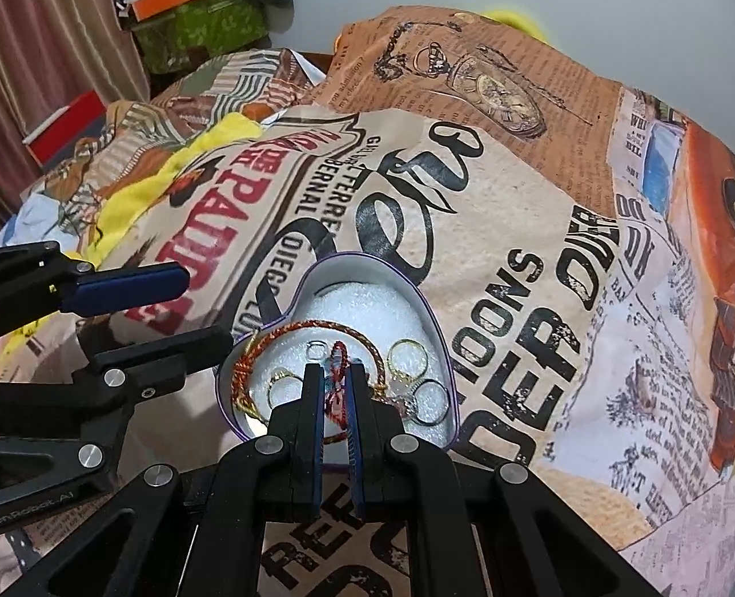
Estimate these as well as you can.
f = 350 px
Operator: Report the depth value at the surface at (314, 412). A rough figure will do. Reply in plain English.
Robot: Maybe 0.09 m.
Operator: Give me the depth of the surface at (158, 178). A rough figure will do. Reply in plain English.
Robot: 0.34 m from the camera.
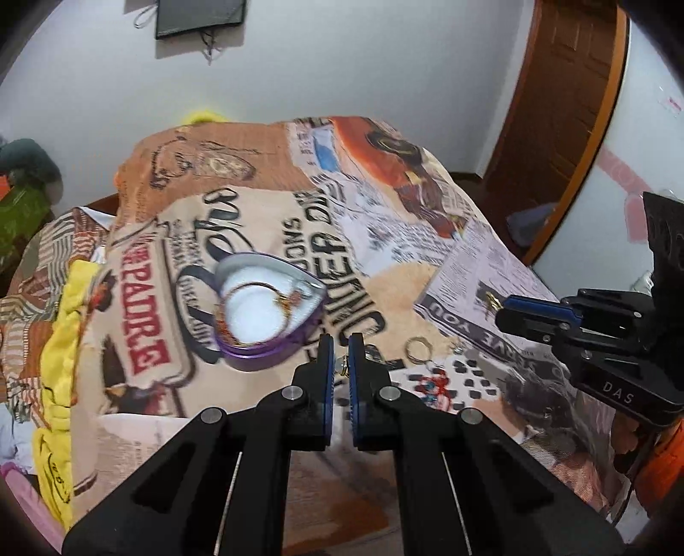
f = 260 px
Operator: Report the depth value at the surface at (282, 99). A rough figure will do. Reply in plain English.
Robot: Maybe 1.08 m.
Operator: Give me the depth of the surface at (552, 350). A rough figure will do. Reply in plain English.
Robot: 0.11 m from the camera.
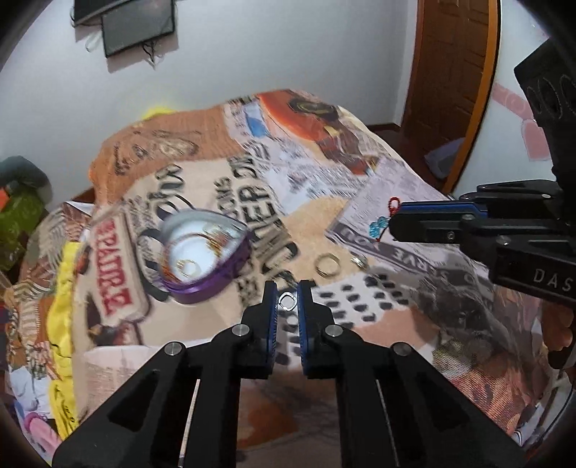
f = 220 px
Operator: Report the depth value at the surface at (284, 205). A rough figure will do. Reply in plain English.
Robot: Maybe 0.29 m.
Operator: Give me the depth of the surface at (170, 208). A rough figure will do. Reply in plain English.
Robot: 0.26 m from the camera.
